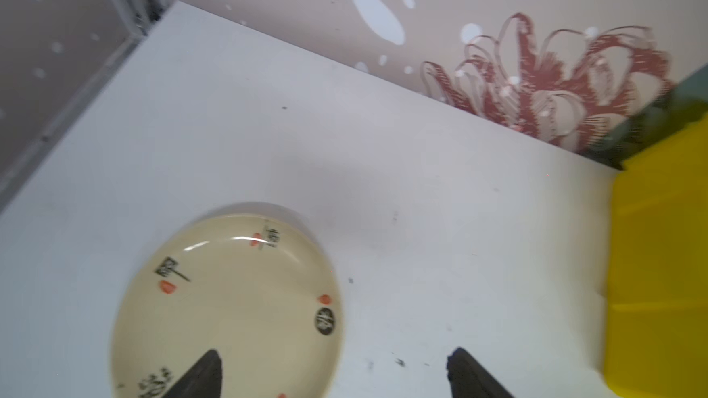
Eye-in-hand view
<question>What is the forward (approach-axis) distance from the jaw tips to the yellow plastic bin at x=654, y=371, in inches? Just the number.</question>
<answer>2.5</answer>
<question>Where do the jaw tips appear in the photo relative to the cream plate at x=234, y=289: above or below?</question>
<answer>Below</answer>
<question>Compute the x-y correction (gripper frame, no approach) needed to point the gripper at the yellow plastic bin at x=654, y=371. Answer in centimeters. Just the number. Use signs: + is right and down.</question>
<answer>[+23.1, +10.0]</answer>
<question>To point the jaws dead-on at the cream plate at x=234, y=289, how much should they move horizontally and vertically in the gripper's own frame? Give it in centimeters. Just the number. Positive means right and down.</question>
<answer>[-7.6, +5.8]</answer>
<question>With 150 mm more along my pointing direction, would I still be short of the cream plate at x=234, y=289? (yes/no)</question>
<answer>No</answer>
